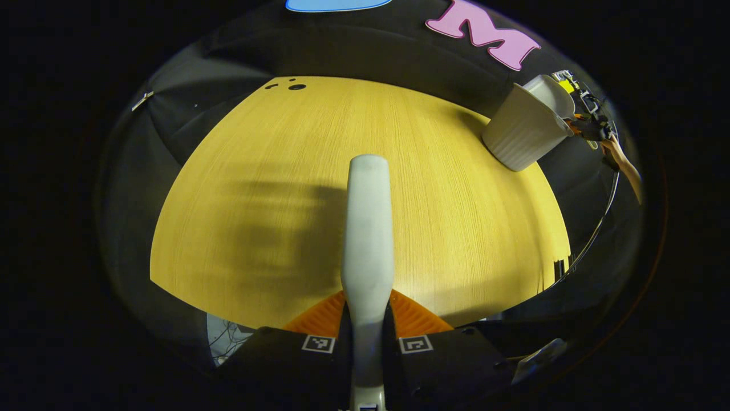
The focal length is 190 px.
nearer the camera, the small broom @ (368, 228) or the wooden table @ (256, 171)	The small broom
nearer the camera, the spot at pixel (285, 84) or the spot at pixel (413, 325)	The spot at pixel (413, 325)
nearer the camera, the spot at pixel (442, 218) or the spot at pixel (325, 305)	The spot at pixel (325, 305)
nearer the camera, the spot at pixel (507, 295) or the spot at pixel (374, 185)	The spot at pixel (374, 185)
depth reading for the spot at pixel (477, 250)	244 mm
